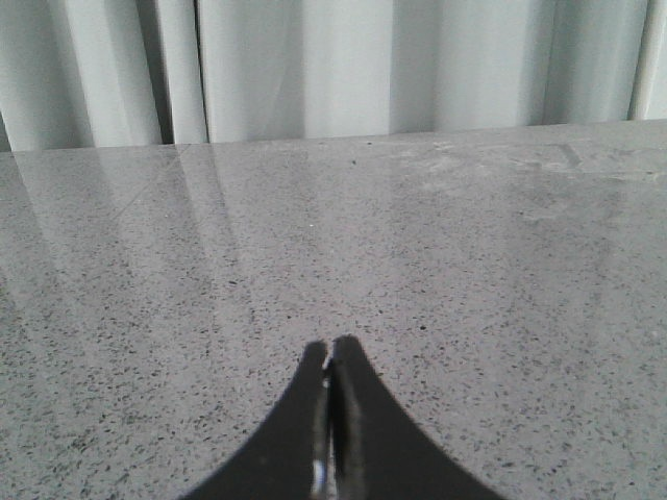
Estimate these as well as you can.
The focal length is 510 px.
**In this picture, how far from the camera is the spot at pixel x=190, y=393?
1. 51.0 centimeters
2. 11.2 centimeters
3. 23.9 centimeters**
3.

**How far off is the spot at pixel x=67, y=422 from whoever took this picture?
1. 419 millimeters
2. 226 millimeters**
2.

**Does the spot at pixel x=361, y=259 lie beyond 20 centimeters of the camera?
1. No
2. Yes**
2.

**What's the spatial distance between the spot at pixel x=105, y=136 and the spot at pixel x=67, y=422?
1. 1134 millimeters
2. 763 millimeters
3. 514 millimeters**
3.

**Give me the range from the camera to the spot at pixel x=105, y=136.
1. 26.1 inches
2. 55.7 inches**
1.

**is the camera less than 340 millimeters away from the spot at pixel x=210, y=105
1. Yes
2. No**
2.

